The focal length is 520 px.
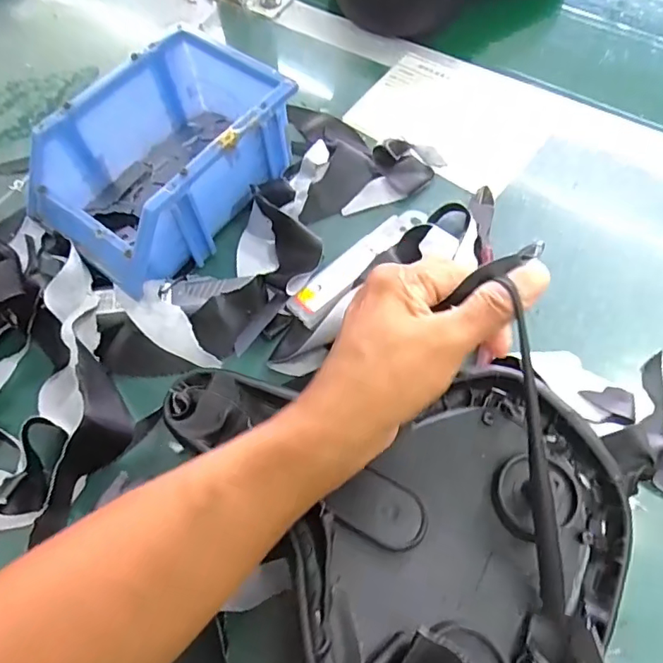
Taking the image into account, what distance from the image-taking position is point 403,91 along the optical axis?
466 mm

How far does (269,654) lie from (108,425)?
0.16 metres

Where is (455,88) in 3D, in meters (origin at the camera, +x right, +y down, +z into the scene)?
(0.111, -0.217, 0.467)

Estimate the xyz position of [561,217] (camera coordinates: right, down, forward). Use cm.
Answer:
(17.5, -8.7, 39.9)

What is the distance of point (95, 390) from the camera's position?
0.31 meters

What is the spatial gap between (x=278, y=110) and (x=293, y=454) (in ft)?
0.83

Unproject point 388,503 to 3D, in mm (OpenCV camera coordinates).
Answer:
(29, 87, 262)

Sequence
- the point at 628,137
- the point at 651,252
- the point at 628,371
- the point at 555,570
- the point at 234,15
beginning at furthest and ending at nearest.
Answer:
the point at 234,15 > the point at 628,137 > the point at 651,252 > the point at 628,371 > the point at 555,570

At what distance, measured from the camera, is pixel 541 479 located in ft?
0.76

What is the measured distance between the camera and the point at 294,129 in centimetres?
44.6

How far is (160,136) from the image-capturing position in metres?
0.44

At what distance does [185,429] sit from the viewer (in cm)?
29.2

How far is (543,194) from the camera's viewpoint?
40.6cm

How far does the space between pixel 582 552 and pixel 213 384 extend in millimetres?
214

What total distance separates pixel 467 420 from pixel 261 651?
0.536ft

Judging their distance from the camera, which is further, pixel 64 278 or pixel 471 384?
pixel 64 278

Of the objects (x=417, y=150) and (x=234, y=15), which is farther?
(x=234, y=15)

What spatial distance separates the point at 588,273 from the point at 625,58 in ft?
0.90

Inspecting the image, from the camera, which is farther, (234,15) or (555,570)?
(234,15)

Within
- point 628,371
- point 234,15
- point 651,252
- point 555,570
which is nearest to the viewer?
point 555,570

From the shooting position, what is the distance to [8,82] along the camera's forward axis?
51.1 cm

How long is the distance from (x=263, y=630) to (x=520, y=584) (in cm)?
13.7

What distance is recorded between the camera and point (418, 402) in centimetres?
21.9
